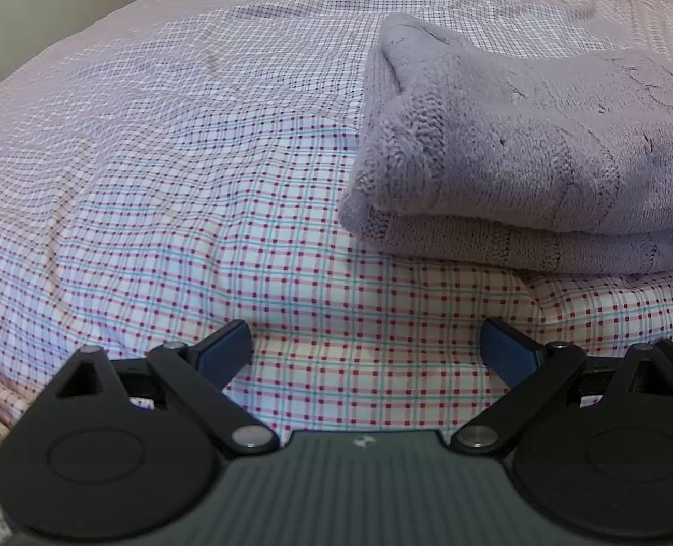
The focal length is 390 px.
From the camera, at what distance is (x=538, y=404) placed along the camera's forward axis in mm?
66

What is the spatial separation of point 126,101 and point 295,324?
0.291 meters

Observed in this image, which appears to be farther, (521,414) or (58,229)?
(58,229)

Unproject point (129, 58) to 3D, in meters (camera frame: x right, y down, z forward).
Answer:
(-0.253, -0.245, 0.354)

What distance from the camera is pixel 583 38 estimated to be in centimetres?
32.2

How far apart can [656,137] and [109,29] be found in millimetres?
849

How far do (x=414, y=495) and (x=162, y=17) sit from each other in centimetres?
73.1

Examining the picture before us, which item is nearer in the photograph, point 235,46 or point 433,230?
point 433,230

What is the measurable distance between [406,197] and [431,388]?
0.067 m

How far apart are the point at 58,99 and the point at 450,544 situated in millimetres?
504

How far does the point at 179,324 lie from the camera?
148mm

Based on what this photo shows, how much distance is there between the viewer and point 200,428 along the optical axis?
0.227 feet

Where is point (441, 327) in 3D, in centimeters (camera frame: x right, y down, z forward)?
(3.3, 1.8, 11.9)

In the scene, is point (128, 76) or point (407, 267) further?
point (128, 76)

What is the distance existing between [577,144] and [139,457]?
0.120 metres

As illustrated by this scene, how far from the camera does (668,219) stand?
0.091 metres

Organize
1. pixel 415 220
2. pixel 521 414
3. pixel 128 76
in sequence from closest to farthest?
pixel 521 414, pixel 415 220, pixel 128 76

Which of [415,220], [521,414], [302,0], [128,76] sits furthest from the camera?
[302,0]

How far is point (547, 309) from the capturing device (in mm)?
113

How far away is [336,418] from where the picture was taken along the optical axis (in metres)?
0.120

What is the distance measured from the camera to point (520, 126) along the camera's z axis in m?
0.081

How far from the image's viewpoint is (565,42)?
308mm

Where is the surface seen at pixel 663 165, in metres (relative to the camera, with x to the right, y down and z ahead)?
(0.102, -0.031, 0.083)
